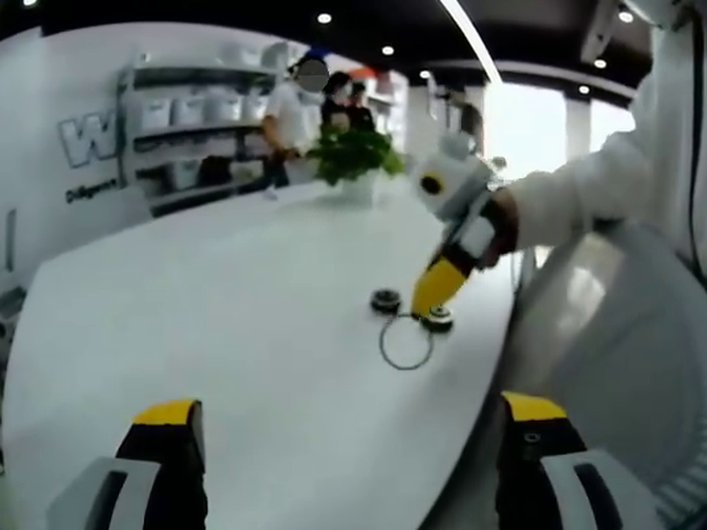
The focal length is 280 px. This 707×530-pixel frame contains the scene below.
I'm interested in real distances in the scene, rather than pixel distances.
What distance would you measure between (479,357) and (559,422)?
0.23 meters

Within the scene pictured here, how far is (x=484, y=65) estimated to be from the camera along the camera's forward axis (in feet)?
10.63

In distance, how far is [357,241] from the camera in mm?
635

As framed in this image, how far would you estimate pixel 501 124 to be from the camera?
4199mm

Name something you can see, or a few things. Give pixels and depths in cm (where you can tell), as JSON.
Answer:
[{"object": "ring", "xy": [386, 345]}, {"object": "potted plant", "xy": [350, 151], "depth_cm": 90.7}]

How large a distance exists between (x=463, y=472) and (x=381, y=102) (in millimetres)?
4538

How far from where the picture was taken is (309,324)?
0.34m

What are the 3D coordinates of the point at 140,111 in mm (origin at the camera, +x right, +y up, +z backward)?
(-1498, 1111, -1346)

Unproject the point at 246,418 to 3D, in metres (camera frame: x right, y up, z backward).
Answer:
(-0.093, -0.134, -0.206)

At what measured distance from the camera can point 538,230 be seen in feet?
0.86

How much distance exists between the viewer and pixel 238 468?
0.16m

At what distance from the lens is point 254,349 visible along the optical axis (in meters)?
0.29

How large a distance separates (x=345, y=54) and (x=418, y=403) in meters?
4.40

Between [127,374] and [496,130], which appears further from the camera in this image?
[496,130]

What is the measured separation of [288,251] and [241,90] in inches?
107.22

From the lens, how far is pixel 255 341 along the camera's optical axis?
30.6 centimetres

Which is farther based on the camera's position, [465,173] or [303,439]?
[465,173]
